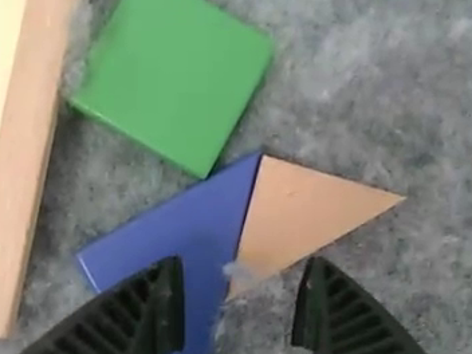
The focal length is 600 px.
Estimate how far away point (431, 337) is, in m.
0.151
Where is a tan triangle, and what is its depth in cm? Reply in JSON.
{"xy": [303, 208], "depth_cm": 13.9}
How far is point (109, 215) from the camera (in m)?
0.140
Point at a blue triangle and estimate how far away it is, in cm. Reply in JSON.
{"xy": [196, 227], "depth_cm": 13.5}
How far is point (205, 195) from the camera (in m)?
0.135
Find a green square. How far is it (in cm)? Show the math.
Position in the image: (176, 66)
Edges: (102, 31), (242, 110)
Size in pixels = sqrt((242 - 102)^2 + (110 - 31)^2) = 161 px
Actual size ≈ 3.6 cm
Distance from the camera = focal length * actual size / size in pixels = 600 * 3.6 / 161 = 13.4 cm
